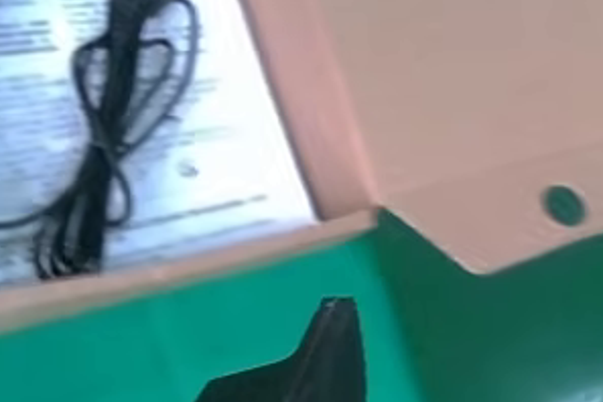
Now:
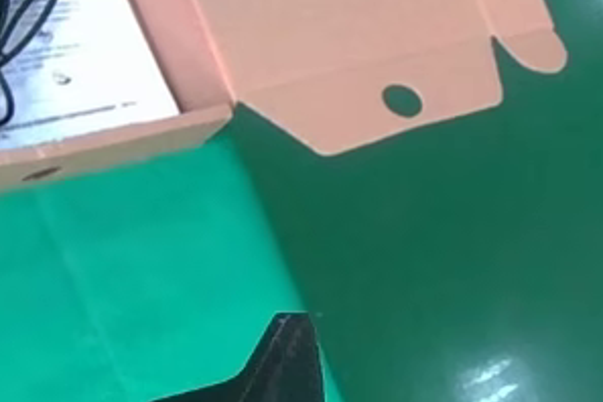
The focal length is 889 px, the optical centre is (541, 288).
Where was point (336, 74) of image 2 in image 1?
[490, 172]
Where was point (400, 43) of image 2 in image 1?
[563, 136]
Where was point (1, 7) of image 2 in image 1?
[127, 90]
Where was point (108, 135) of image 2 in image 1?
[235, 248]
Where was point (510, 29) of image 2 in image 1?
out of view
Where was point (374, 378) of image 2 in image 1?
out of view
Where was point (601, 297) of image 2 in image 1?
out of view
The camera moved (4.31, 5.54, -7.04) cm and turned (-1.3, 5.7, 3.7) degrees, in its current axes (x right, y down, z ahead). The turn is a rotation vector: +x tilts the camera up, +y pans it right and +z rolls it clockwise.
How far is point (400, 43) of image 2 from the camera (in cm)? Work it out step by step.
In image 1: (563, 136)
Lens distortion: small
Corrected for the turn = (563, 136) rotated by (1.3, -5.7, -3.7) degrees = (464, 116)
Disparity in y = 116 − 43 = 73 px
Pixels from centre = 116 − 288 = -172 px
Depth = (focal length × move down − pixels from centre × move ahead) / disparity = (889 × 5.54 − (-172) × (-7.04)) / 73 = (4925.06 − 1210.88) / 73 = 3714.18 / 73 = 50.9 cm
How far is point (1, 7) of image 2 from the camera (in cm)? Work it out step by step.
In image 1: (127, 90)
Lens distortion: too large to triangulate
Depth ≈ 41.9 cm
